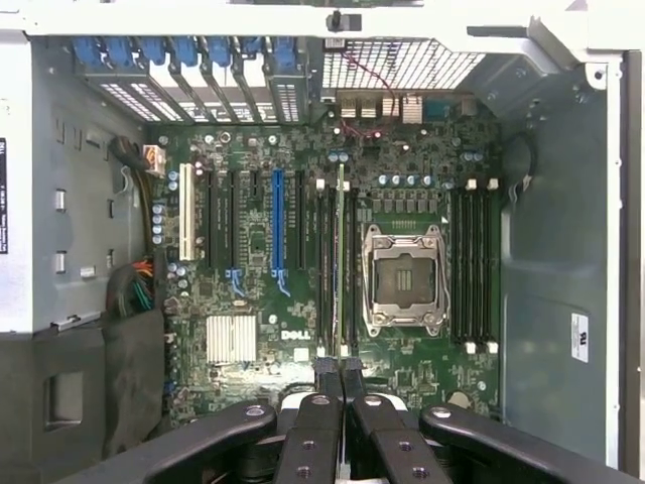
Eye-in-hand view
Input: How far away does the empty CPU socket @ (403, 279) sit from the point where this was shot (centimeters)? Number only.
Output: 36.9
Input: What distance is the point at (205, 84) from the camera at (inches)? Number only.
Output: 10.9
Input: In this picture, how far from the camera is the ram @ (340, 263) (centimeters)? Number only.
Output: 36.3
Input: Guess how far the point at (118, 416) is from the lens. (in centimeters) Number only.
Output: 26.4
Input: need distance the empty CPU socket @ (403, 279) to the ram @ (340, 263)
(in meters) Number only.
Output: 0.061
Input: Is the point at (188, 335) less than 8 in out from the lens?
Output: nope
